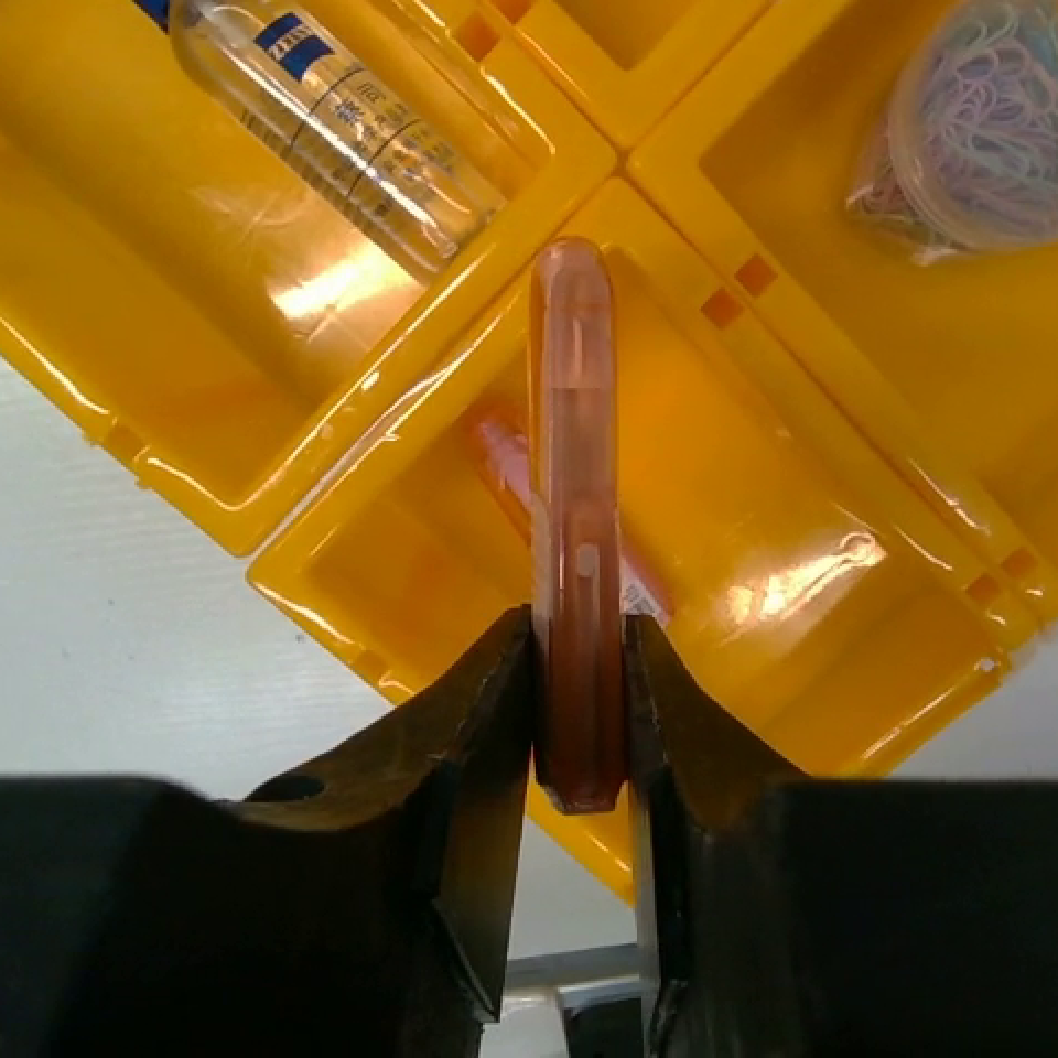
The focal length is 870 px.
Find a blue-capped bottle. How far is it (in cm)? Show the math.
Position in the image: (263, 56)
Opposite edges: (276, 150), (357, 60)
Size in pixels = sqrt((357 - 276)^2 + (150 - 60)^2) = 121 px
True size ≈ 3.0 cm
Depth = focal length * true size / size in pixels = 870 * 3.0 / 121 = 21.6 cm
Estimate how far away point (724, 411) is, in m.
0.259
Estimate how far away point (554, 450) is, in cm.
12.8
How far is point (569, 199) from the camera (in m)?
0.170
